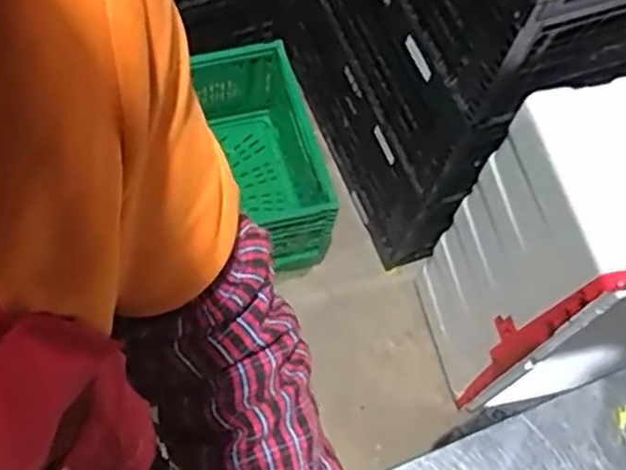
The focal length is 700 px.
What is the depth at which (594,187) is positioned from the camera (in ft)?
3.194

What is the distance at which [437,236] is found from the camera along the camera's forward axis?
144.0 centimetres

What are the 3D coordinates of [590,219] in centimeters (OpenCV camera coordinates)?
(34.5, -1.3, 94.3)

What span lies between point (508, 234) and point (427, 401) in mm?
499

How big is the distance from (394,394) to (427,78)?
68.4 cm

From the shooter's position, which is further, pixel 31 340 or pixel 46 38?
pixel 31 340

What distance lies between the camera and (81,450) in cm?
56.5

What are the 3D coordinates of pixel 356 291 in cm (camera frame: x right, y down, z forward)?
(9.3, 13.7, 161.8)

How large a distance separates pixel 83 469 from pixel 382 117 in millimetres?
976

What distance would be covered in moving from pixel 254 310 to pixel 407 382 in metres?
1.183

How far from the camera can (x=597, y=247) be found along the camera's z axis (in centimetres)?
92.2

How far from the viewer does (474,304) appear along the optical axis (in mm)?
1315

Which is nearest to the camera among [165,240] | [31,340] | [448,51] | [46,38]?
[46,38]

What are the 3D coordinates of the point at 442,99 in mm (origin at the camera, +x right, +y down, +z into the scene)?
(195, -204, 1164)

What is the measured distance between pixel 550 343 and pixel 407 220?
43.4 centimetres

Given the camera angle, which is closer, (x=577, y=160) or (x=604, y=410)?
(x=604, y=410)

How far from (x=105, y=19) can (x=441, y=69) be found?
970 millimetres

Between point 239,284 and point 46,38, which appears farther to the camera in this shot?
point 239,284

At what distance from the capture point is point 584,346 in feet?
5.043

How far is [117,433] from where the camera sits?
2.018 feet

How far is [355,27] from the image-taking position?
4.660ft

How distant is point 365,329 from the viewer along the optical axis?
1.583 metres

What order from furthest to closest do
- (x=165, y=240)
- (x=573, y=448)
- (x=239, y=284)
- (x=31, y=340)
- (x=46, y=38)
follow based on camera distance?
1. (x=573, y=448)
2. (x=239, y=284)
3. (x=165, y=240)
4. (x=31, y=340)
5. (x=46, y=38)
